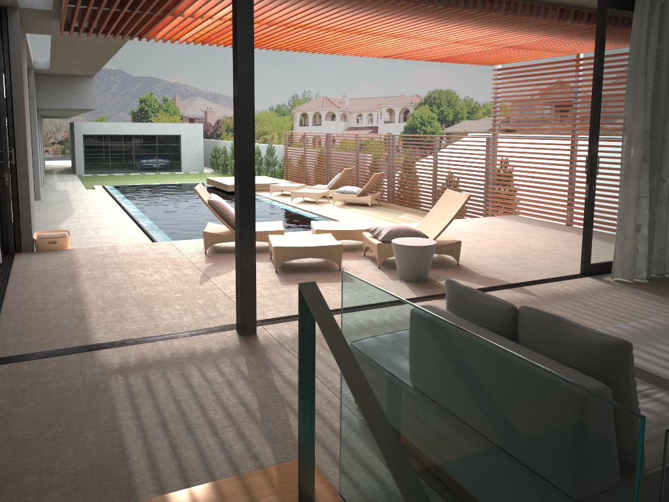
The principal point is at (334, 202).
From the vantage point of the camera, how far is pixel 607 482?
4.07 ft

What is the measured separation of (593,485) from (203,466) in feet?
6.27

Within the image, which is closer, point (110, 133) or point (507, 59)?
point (507, 59)

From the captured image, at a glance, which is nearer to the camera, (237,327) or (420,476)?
(420,476)

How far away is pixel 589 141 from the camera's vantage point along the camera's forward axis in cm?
610

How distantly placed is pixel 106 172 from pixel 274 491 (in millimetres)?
31504

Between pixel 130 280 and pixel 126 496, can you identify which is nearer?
pixel 126 496

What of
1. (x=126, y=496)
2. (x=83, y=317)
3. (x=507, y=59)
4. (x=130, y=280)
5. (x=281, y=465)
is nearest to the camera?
(x=126, y=496)

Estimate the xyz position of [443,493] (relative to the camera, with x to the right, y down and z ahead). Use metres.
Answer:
(0.34, 0.90, 1.78)

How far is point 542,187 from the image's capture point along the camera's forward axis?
10066 mm

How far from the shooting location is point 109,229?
10544mm

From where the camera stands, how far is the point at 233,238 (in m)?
7.22

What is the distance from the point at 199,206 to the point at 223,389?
10768 mm

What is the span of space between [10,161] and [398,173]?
9095 millimetres

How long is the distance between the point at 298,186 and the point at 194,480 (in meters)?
13.7

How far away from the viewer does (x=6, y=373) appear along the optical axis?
11.9 ft

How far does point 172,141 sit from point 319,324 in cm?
3234

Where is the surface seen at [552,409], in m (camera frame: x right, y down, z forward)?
(0.52, 0.49, 1.37)

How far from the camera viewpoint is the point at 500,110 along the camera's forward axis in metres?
10.9

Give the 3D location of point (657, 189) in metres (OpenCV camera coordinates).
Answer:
(3.36, -0.14, 6.01)

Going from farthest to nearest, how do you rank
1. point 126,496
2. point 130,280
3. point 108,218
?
point 108,218 > point 130,280 > point 126,496

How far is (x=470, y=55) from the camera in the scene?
957cm

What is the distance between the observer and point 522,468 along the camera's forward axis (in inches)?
57.9
